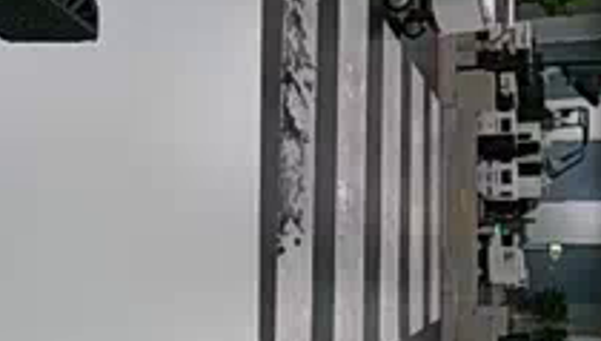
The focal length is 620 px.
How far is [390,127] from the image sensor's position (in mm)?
4379

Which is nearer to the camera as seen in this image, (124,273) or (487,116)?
(124,273)

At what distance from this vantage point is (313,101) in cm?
298.3

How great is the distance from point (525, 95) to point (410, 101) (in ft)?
17.043

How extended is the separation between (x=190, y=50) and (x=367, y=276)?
3350mm

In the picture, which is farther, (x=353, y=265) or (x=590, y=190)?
(x=590, y=190)

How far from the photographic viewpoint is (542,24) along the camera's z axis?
13.578 meters

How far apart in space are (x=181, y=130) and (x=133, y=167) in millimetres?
71

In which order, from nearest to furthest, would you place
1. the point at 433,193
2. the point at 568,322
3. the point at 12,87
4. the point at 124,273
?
the point at 12,87 → the point at 124,273 → the point at 433,193 → the point at 568,322

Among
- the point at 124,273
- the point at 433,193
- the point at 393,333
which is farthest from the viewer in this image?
the point at 433,193

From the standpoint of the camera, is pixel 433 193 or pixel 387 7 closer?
pixel 387 7

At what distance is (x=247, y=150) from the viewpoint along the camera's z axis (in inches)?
24.30

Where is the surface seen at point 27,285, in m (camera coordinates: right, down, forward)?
(-0.156, 0.066, 0.360)

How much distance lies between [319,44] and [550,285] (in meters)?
12.008

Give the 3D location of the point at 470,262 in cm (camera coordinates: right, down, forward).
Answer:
(200.9, 108.2, 717.6)

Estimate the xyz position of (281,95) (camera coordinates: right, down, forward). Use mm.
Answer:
(-73, -305, 2614)

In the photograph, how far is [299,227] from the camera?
2749 mm

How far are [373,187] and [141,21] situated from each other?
353.9 cm

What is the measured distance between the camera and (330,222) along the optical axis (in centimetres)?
313.9

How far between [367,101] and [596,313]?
36.999ft

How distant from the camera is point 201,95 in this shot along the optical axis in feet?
1.786

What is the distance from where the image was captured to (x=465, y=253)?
7.002 meters

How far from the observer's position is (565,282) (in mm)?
13171
